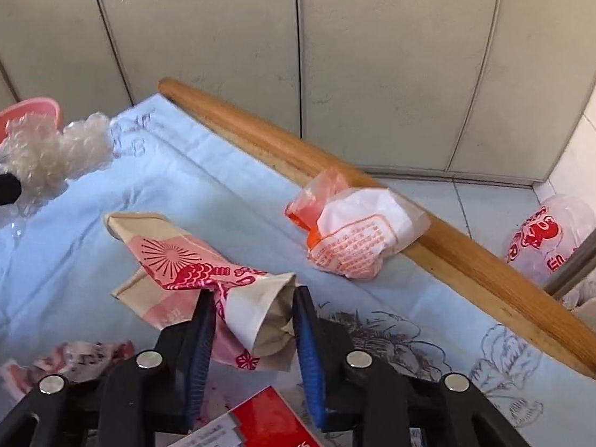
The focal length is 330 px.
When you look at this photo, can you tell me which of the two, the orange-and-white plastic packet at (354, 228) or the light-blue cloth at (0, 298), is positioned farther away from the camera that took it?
The light-blue cloth
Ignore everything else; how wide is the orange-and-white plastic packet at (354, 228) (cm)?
5.6 cm
